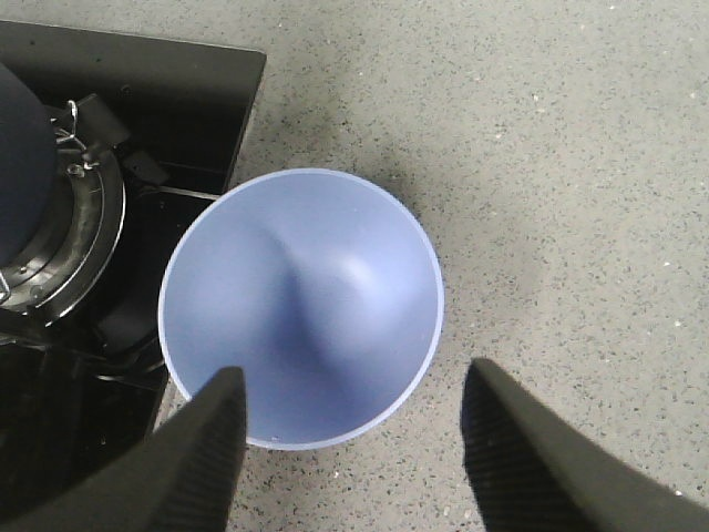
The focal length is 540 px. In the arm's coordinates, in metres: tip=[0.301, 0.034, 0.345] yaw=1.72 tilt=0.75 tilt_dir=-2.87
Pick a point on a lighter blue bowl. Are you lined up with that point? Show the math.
Lighter blue bowl: at (304, 282)
Where the gripper would land, going straight down: (404, 445)
Error right in the picture ~ -0.059 m
Error up in the picture ~ 0.100 m
Picture right, in the arm's axes = (cos(yaw), sin(yaw)) = (cos(1.72), sin(1.72)) = (-0.149, 0.989)
Picture up, in the arm's axes = (-sin(yaw), cos(yaw)) = (-0.989, -0.149)
Move = error right * picture right + error up * picture up = -0.059 * (-0.149, 0.989) + 0.100 * (-0.989, -0.149) = (-0.090, -0.073) m
Goal = tip + move = (0.301, 0.034) + (-0.090, -0.073) = (0.211, -0.039) m
Length of the move = sqrt((-0.090)**2 + (-0.073)**2) = 0.116 m
Lined up (within 0.02 m)? 0.116 >= 0.02, so no
